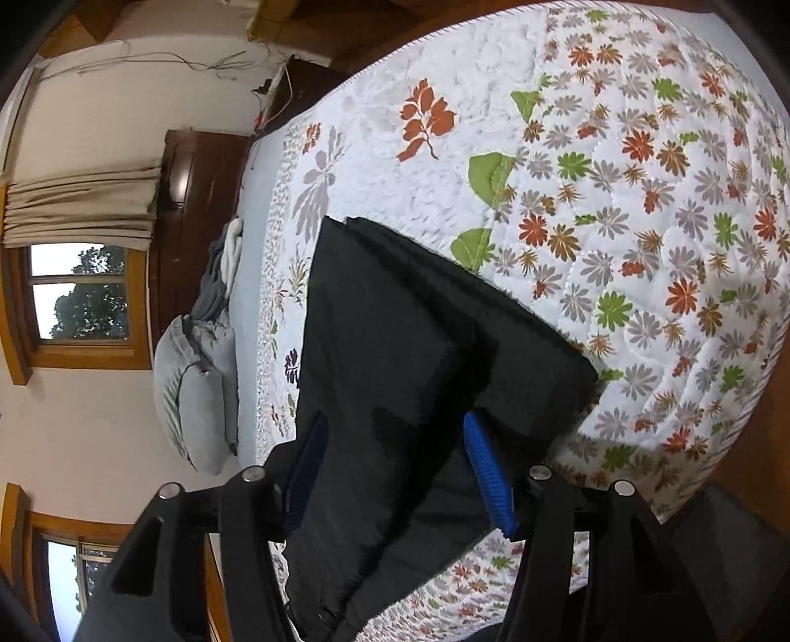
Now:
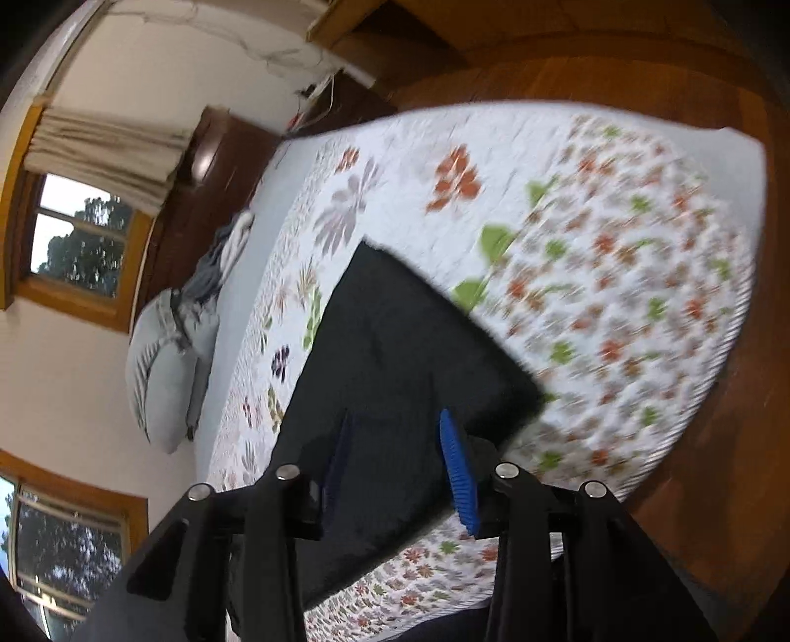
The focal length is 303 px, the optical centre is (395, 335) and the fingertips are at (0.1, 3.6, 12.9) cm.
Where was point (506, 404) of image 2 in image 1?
[555, 392]
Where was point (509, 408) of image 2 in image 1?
[559, 398]
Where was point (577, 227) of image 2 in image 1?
[593, 133]
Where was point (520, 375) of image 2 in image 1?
[566, 350]
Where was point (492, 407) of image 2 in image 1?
[536, 399]
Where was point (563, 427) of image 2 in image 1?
[631, 413]
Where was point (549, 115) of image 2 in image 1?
[514, 16]
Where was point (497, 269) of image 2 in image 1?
[501, 210]
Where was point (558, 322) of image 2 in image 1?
[602, 267]
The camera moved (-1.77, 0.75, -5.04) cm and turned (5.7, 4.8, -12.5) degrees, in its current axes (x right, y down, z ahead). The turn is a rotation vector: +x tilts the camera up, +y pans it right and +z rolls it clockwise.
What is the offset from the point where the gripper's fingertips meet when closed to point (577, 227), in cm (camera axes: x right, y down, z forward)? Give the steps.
In image 1: (593, 133)
Lens distortion: too large to triangulate
Depth ≈ 14.8 cm
Right of the camera ≈ 10.8 cm
Down from the camera ≈ -6.4 cm
Offset = (right, down, depth) - fingertips = (10.8, -6.4, 14.8) - (0.1, 3.6, 12.9) = (10.7, -10.0, 1.9) cm
Between the fingers? no
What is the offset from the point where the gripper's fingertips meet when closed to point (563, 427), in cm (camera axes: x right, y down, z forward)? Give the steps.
In image 1: (631, 413)
Lens distortion: too large to triangulate
Depth ≈ 14.3 cm
Right of the camera ≈ 9.2 cm
Down from the camera ≈ 5.1 cm
Offset = (right, down, depth) - fingertips = (9.2, 5.1, 14.3) - (0.1, 3.6, 12.9) = (9.1, 1.5, 1.4) cm
Between the fingers? no
